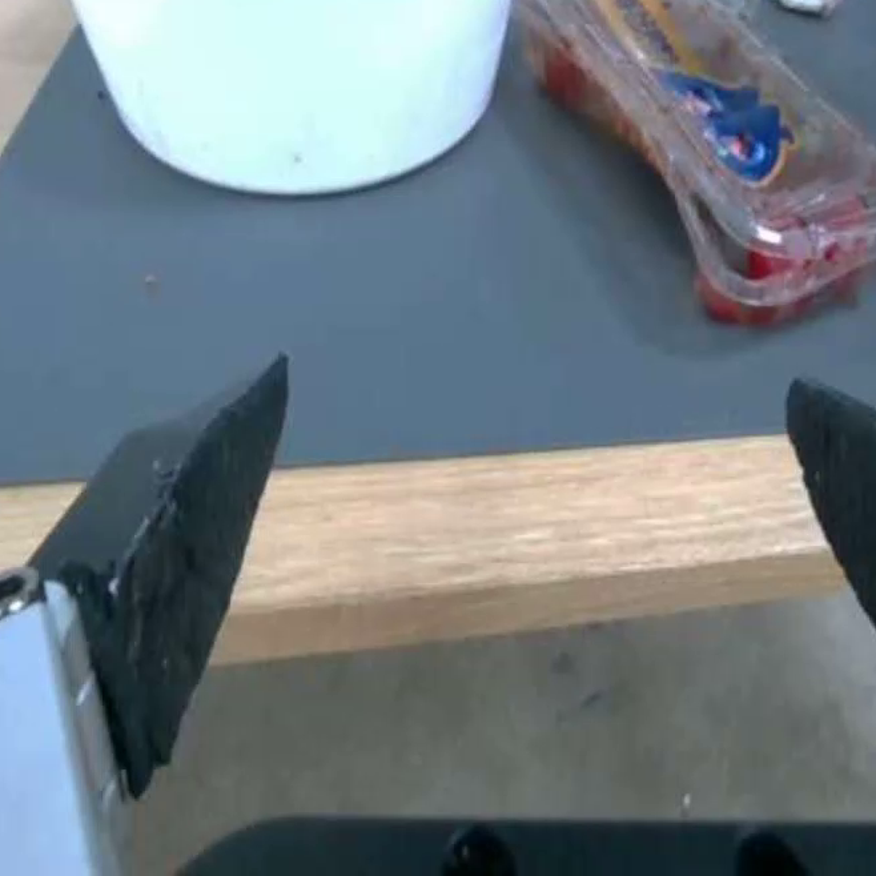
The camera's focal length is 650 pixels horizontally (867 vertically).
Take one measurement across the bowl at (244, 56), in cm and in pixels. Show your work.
Actual size ≈ 16.4 cm
Edges: (93, 56), (499, 56)
Apparent size = 499 - 93 = 406 px
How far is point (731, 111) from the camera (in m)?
0.264
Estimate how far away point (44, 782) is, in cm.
6.0
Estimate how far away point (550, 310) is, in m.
0.241
